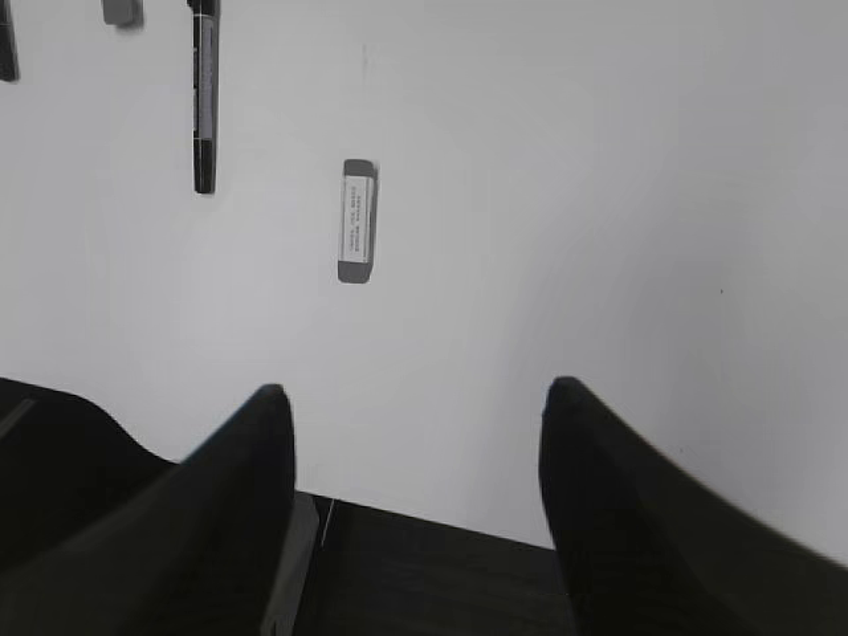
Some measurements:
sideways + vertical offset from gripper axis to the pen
left: 106 millimeters, up: 28 millimeters

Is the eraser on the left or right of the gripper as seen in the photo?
left

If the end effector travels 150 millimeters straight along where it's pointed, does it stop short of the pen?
yes

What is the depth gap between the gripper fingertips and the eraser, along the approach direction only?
227 millimeters

